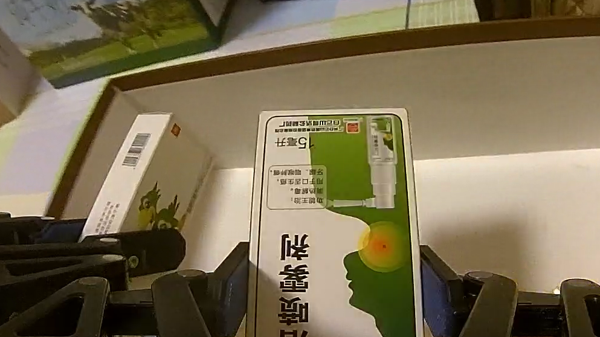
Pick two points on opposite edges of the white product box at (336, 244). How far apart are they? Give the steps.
Actual size ≈ 4.8 cm
Endpoints: (250, 246), (418, 243)
Size in the image = √((418 − 250)² + (246 − 243)²) = 168 px
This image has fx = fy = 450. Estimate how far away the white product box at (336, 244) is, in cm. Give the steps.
Distance = focal length × actual size ÷ size in the image = 450 × 4.8 ÷ 168 = 12.9 cm
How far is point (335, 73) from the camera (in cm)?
24.7
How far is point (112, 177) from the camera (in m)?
0.189
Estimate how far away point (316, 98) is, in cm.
26.7
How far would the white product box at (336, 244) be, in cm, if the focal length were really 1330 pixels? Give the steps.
Distance = focal length × actual size ÷ size in the image = 1330 × 4.8 ÷ 168 = 38.0 cm
